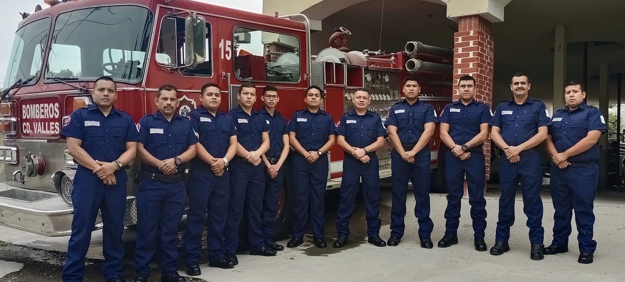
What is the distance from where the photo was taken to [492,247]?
5708mm

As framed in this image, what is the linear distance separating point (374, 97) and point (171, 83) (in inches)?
126

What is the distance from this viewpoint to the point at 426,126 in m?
5.95

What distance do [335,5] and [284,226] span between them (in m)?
4.84

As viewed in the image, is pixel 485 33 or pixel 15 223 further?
pixel 485 33

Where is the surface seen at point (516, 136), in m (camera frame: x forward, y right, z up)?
(5.52, 1.94, 0.04)

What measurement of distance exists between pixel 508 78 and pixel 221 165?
53.0ft

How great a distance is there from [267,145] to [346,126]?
94 cm

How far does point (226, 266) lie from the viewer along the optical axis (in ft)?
16.9

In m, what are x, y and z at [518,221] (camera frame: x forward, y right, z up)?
(7.04, 2.49, -0.98)

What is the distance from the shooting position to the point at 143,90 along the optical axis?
4930mm

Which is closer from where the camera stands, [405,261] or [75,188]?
[75,188]

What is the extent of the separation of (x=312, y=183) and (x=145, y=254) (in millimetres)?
2027

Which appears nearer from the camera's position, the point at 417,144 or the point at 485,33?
the point at 417,144

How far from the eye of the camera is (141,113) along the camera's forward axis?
4908 mm

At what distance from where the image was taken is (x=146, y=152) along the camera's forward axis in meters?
4.53

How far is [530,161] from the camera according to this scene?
18.0 ft

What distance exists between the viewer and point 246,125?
18.0 ft

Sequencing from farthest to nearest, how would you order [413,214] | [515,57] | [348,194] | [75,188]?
1. [515,57]
2. [413,214]
3. [348,194]
4. [75,188]

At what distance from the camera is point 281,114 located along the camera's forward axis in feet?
19.9

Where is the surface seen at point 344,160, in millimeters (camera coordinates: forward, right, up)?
(6159, 337, -210)

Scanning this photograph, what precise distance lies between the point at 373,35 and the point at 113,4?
329 inches

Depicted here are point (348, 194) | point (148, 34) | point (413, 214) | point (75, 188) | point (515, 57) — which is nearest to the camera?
point (75, 188)
